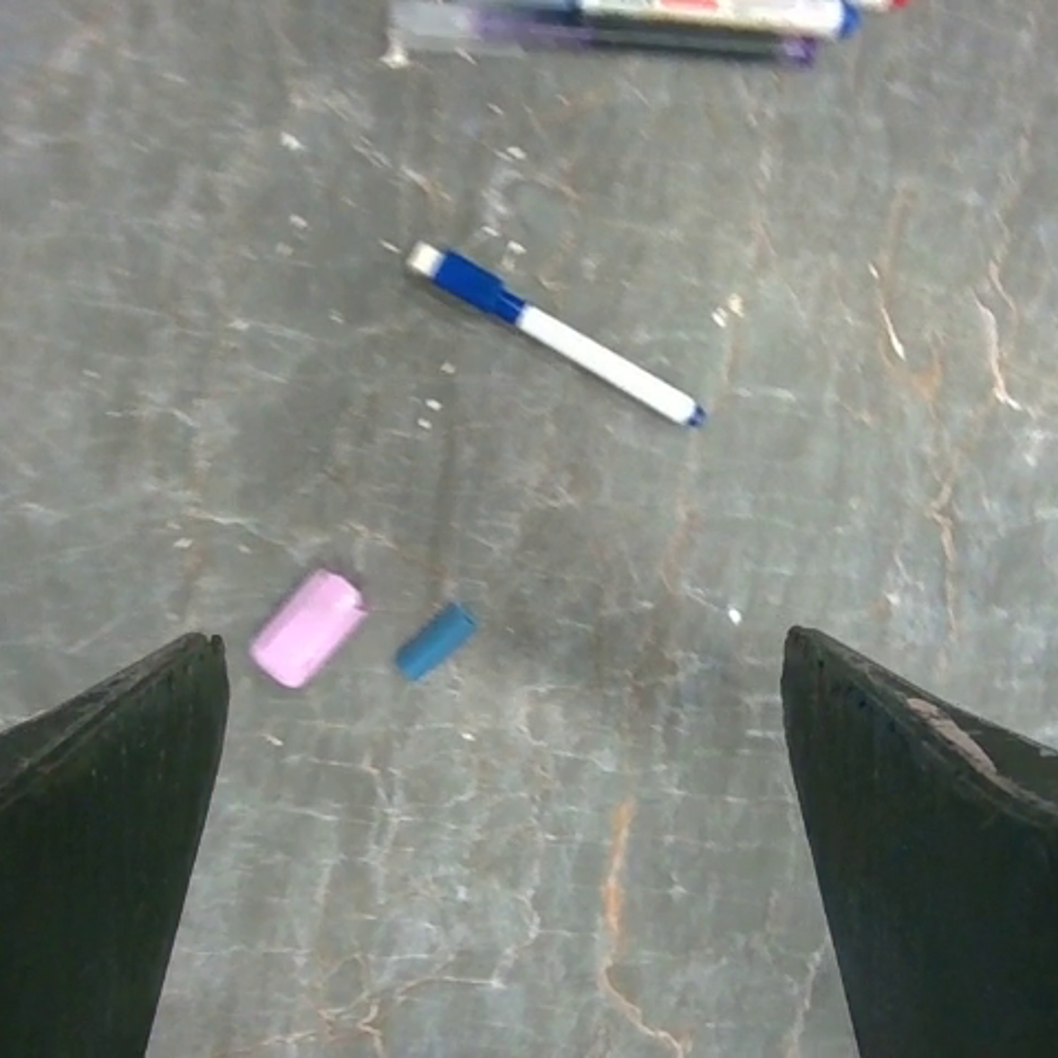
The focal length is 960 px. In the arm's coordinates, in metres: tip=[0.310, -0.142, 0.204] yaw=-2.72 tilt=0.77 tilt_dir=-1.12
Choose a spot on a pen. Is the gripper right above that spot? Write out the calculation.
Pen: at (441, 265)
Spot straight below the gripper: (521, 522)
Error right in the picture ≈ -0.026 m
Error up in the picture ≈ 0.087 m
Picture right, in the arm's axes = (cos(yaw), sin(yaw)) = (cos(-2.72), sin(-2.72)) = (-0.912, -0.409)
Picture up, in the arm's axes = (-sin(yaw), cos(yaw)) = (0.409, -0.912)
Move = error right · picture right + error up · picture up = -0.026 · (-0.912, -0.409) + 0.087 · (0.409, -0.912) = (0.059, -0.069) m
Goal = tip + move = (0.310, -0.142) + (0.059, -0.069) = (0.369, -0.211) m
Length of the move = √(0.059² + (-0.069)²) = 0.091 m
Lined up (within 0.02 m)? 0.091 ≥ 0.02, so no
